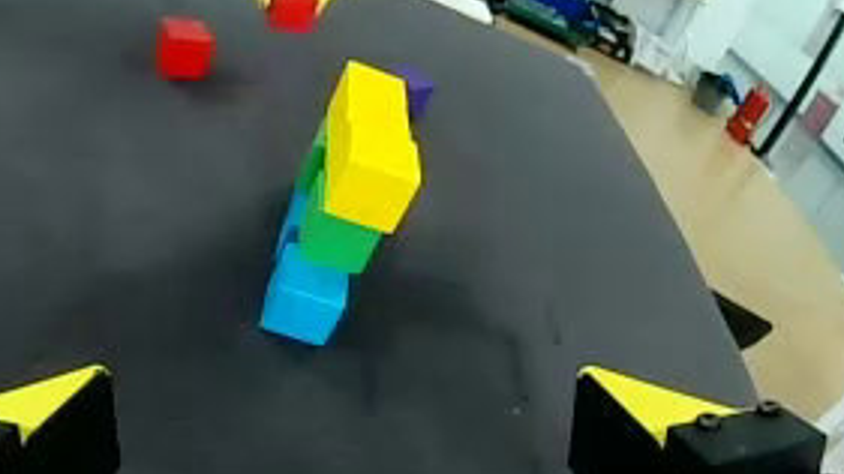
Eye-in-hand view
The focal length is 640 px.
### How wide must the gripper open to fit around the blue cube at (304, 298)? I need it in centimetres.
3.1 cm

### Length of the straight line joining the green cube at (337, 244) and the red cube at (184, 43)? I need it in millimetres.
208 mm

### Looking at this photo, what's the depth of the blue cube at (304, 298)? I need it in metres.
0.261 m

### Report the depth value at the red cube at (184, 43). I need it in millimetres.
407 mm

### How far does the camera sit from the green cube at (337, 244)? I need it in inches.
10.6 in

